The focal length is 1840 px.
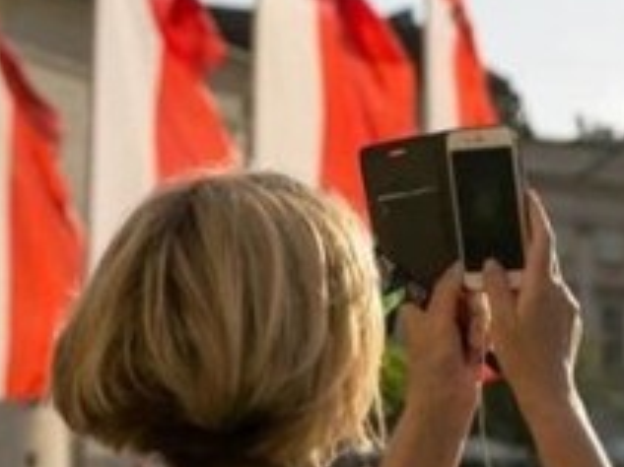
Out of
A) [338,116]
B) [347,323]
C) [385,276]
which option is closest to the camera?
[347,323]

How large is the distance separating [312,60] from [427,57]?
5.18 feet

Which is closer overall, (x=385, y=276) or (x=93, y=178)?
(x=385, y=276)

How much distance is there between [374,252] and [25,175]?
15122 millimetres

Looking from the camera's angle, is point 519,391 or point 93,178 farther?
point 93,178

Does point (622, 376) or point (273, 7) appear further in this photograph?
point (622, 376)

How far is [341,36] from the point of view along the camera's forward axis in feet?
54.4

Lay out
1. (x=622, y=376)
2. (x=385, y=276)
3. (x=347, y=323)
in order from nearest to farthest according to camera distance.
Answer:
(x=347, y=323) < (x=385, y=276) < (x=622, y=376)

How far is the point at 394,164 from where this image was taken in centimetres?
271

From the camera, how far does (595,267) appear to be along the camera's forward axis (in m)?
73.7

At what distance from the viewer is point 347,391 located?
2353mm

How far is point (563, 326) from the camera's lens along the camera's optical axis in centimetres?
248

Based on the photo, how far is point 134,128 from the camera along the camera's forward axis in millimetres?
17138

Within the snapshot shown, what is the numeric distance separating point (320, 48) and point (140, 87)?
5.93 ft

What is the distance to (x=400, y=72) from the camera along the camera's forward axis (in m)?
16.7

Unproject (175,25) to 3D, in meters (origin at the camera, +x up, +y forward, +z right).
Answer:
(1.96, 17.38, -1.28)

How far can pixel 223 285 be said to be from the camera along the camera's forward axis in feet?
7.44

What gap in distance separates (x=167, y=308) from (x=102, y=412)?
0.18 meters

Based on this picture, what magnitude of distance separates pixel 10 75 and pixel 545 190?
188 ft

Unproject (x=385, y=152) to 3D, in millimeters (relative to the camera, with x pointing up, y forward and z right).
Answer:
(121, 2729, 110)

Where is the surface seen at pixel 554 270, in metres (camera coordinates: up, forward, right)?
(-0.05, 2.55, 0.34)

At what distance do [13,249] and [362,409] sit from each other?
15045mm

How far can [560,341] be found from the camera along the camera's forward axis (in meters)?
2.47
